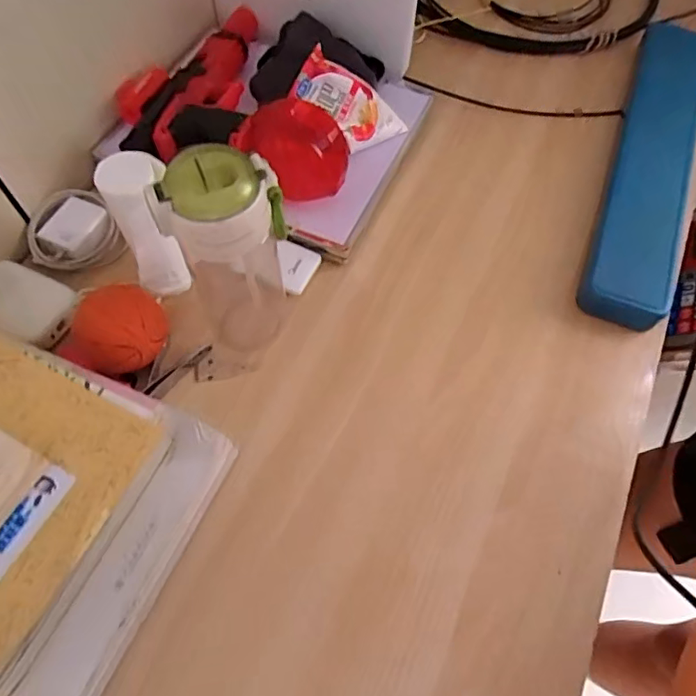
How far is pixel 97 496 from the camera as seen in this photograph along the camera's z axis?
34.2 cm

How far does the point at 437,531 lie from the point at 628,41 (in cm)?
68.2

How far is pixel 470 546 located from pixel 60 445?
31.4 cm

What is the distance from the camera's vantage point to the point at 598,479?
0.454 metres

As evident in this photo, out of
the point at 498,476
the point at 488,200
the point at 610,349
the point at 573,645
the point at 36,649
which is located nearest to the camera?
the point at 36,649

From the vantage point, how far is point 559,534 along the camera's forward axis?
436 mm

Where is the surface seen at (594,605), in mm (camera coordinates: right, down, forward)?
(186, 194, 408)

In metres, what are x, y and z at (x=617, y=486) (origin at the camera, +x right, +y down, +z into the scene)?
(0.225, 0.115, 0.451)

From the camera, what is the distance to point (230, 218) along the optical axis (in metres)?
0.338

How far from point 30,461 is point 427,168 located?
48.3 cm

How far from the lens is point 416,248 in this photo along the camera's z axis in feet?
1.861

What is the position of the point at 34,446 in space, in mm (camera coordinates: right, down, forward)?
(-207, 65, 356)

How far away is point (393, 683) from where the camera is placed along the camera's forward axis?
1.271 feet

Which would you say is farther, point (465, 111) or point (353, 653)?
point (465, 111)

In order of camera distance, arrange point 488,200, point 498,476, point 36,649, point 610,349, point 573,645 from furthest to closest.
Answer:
point 488,200
point 610,349
point 498,476
point 573,645
point 36,649

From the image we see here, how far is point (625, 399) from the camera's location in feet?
1.590

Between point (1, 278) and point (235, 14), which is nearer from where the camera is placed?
point (1, 278)

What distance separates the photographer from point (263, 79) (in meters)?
0.593

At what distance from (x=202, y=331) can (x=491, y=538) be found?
30.9 cm

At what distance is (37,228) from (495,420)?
0.471m

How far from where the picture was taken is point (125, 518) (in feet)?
1.259

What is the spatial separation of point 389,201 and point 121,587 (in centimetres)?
43.9

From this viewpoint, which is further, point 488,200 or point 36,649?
point 488,200
